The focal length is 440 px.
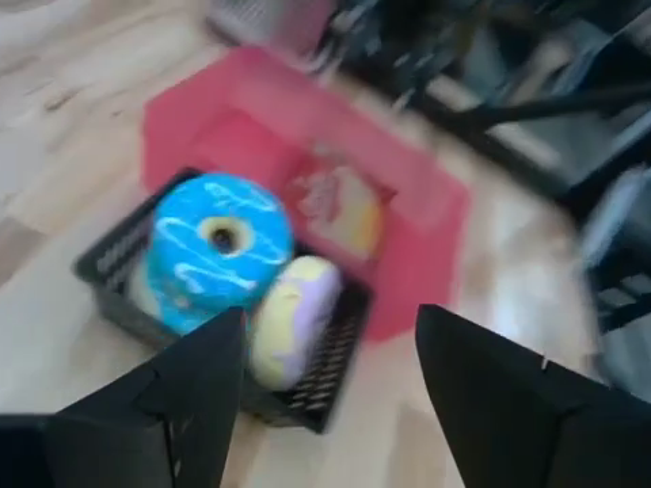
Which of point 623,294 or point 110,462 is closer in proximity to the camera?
point 110,462

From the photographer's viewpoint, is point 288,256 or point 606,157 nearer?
point 288,256

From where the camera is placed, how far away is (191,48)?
0.48 metres

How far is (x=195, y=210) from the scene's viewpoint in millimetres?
244

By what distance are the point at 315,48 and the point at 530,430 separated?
54.7 centimetres

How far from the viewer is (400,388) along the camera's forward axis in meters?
0.34

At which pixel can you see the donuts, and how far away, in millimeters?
[216,251], 237 millimeters

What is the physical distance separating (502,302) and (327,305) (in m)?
0.28

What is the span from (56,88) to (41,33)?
7.9 centimetres

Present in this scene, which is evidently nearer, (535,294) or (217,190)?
(217,190)

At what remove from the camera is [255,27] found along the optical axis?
0.52m

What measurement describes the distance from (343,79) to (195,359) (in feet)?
1.93

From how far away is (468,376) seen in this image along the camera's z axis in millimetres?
83

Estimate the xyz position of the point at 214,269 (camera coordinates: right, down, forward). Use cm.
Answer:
(-5.9, 1.3, 23.1)

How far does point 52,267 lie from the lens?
260 mm

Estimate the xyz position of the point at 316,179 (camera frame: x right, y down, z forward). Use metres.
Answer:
(-0.009, -0.059, 0.408)

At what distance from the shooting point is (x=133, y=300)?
245mm

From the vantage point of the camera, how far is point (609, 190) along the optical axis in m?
0.64
